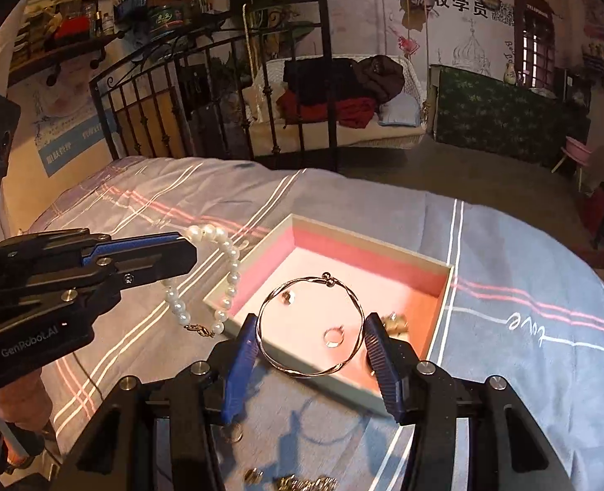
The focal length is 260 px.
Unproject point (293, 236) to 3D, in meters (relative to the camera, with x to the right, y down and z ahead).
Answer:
(-0.012, -0.011, 0.333)

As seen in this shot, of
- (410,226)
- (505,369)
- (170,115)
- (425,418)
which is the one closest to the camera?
(425,418)

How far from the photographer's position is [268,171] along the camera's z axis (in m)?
0.573

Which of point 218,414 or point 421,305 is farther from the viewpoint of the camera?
point 421,305

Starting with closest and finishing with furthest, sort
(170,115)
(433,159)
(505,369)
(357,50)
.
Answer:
(505,369) < (170,115) < (433,159) < (357,50)

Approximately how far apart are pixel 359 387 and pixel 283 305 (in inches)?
5.42

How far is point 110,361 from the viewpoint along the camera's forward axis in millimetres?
223

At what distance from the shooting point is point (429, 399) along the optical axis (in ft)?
0.193

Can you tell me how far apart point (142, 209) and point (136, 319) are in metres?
0.335

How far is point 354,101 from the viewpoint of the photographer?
1.320m

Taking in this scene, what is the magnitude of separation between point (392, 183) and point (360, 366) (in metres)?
1.464

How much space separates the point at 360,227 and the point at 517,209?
1541 millimetres

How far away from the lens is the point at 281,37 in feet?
5.506

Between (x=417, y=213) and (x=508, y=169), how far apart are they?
2.075 m

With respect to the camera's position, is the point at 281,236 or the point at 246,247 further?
the point at 246,247

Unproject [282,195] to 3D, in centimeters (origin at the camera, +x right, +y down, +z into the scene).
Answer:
(-3.5, -9.2, 46.1)

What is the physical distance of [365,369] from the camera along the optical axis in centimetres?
20.9

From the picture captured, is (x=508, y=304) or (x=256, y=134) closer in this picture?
(x=508, y=304)

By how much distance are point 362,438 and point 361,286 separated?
0.538 ft

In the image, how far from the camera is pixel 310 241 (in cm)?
32.2

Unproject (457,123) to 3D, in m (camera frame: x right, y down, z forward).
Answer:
(1.386, -1.110, 1.802)

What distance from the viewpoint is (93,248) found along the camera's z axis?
100mm

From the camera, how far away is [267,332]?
9.91 inches
